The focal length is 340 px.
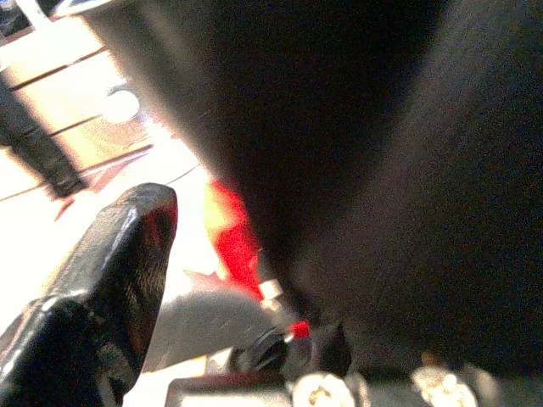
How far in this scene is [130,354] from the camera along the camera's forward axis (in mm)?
66

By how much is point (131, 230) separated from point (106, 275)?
0.011 meters

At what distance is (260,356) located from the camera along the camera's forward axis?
43.4 centimetres

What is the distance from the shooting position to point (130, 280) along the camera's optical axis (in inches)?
2.60

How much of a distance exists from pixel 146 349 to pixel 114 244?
0.085ft

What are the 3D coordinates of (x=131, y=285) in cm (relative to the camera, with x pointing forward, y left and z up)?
(6.6, 2.7, -1.7)

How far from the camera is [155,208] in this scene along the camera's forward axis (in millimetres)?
82

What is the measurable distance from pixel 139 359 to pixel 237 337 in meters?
0.363

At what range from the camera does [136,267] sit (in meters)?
0.068

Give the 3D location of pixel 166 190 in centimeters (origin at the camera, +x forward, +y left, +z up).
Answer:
(9.9, 3.0, 0.3)

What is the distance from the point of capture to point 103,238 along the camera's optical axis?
0.213 feet

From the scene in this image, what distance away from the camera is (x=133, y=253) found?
6.6cm

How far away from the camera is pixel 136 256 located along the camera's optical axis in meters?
0.068

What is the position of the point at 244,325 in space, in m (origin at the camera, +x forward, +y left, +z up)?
(0.411, 0.032, -0.151)

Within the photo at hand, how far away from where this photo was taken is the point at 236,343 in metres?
0.411
